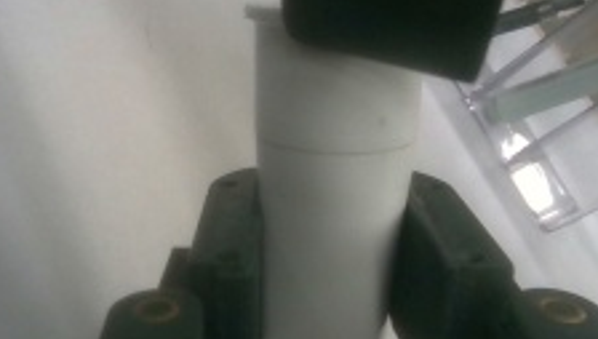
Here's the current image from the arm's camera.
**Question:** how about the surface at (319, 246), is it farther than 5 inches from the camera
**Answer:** No

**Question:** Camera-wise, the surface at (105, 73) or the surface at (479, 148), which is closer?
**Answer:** The surface at (105, 73)

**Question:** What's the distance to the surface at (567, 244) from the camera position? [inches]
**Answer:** 13 inches

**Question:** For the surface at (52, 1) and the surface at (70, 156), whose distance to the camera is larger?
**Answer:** The surface at (52, 1)

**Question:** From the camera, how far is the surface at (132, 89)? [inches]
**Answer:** 7 inches

